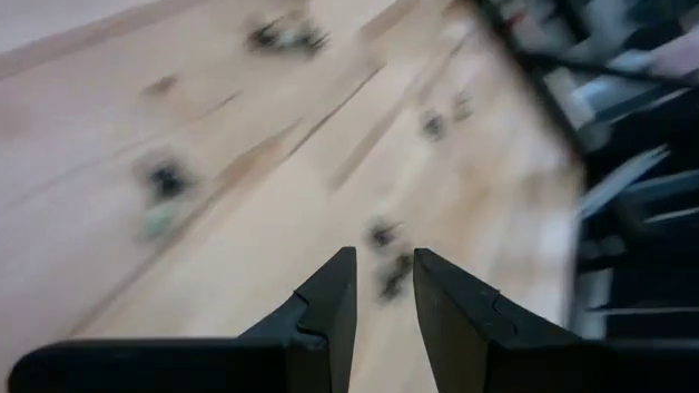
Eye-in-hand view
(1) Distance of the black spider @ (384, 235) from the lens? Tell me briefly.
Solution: About 28.9 cm.
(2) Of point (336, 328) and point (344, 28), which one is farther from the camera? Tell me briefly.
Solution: Point (344, 28).
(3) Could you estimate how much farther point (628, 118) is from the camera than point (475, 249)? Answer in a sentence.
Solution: It's 21.4 cm farther away.
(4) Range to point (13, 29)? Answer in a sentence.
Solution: Point (13, 29) sits about 18.1 cm away.
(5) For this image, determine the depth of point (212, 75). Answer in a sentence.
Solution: I'd estimate 23.9 cm.
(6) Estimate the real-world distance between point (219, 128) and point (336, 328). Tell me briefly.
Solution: Close to 19.9 cm.
